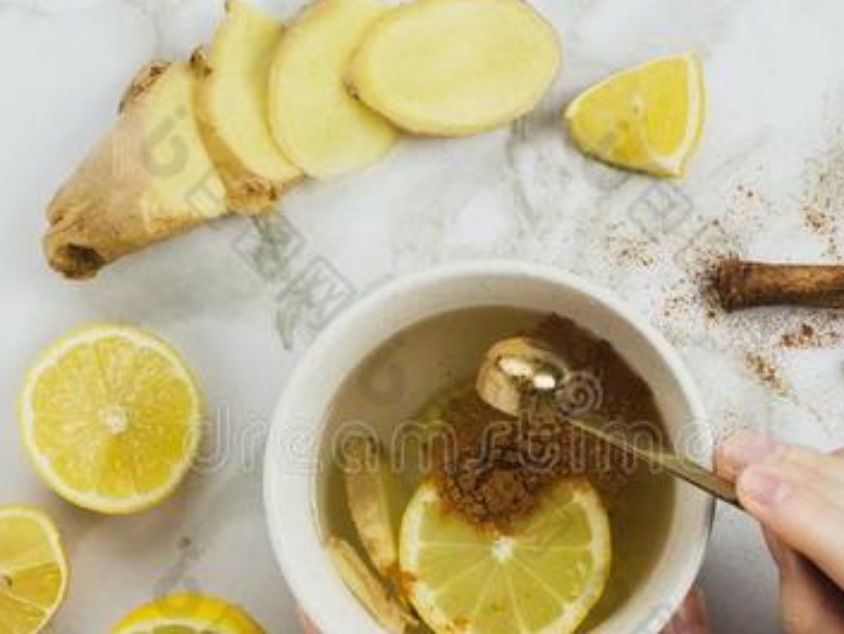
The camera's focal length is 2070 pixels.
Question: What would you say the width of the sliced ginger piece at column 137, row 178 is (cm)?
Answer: It's about 3.7 cm across.

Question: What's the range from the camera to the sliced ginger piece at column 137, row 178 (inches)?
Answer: Estimated at 22.6 in.

